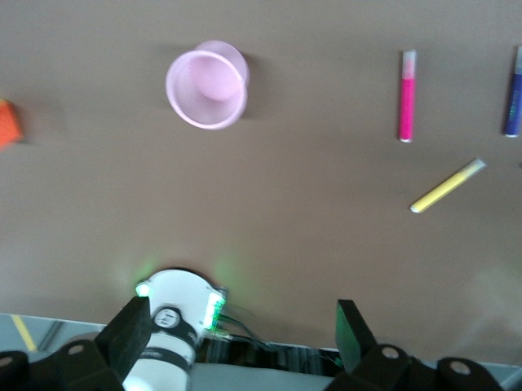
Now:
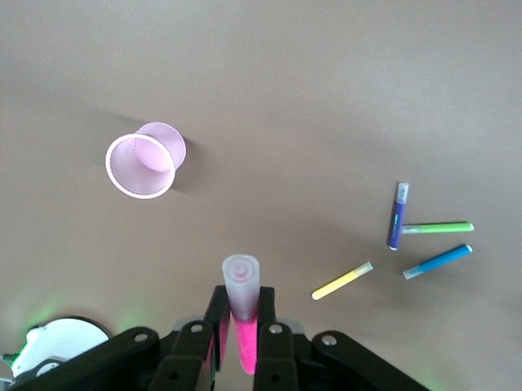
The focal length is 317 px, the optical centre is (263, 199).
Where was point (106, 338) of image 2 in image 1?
[207, 284]
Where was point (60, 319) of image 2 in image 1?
[162, 271]
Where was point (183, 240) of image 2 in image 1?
[262, 173]
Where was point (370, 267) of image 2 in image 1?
[481, 164]
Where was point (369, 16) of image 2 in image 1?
out of view
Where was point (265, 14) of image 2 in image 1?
out of view
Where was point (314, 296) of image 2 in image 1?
[413, 209]
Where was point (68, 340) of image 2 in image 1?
[173, 289]
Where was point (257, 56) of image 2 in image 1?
out of view
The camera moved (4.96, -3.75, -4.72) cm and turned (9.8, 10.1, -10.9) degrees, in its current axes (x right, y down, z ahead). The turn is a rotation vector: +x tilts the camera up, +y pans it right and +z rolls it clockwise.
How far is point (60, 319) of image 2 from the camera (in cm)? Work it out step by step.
Match in image 1: (162, 271)
Lens distortion: small
With the camera's turn undone = (162, 271) rotated by (-9.8, -10.1, 10.9) degrees = (69, 310)
Parallax in x = 69 - 60 = 9 px, too small to triangulate
Estimated depth ≈ 63.8 cm
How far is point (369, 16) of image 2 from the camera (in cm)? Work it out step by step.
Match in image 1: out of view, so can't triangulate
Estimated depth ≈ 43.5 cm
